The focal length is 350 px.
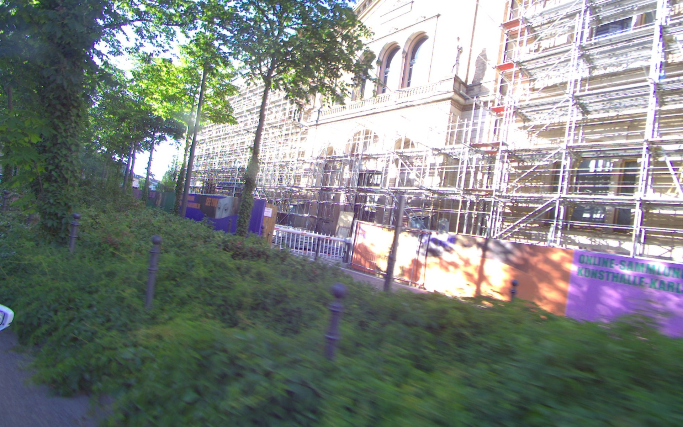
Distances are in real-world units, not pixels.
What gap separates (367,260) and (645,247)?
36.3 ft

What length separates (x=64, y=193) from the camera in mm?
5563

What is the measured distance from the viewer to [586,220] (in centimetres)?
1603

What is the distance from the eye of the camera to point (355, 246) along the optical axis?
1545 centimetres

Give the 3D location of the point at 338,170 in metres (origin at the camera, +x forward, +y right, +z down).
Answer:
(22.77, -0.31, -3.27)

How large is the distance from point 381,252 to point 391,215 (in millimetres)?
8862

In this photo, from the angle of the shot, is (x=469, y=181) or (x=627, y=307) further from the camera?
(x=469, y=181)

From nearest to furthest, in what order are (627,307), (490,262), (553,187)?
(627,307), (490,262), (553,187)

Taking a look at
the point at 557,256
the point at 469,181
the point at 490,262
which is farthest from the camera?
the point at 469,181

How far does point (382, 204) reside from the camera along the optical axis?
2248 centimetres

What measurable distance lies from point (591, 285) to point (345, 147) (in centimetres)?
1526

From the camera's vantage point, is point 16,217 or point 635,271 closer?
point 16,217

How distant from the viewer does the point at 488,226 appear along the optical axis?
58.1 feet

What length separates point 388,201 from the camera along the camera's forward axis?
1955 centimetres

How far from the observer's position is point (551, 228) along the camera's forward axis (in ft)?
53.9

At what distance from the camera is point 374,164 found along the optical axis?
24.6 m

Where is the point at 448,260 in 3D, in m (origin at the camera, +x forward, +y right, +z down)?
(11.98, 3.59, 1.22)

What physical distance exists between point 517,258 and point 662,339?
3.55 m

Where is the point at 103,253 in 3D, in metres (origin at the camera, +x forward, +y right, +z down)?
(5.58, -3.81, 0.46)

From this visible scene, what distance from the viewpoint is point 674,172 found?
483 inches

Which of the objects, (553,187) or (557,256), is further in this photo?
(553,187)

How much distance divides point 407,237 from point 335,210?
12805 mm

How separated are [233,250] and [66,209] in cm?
266
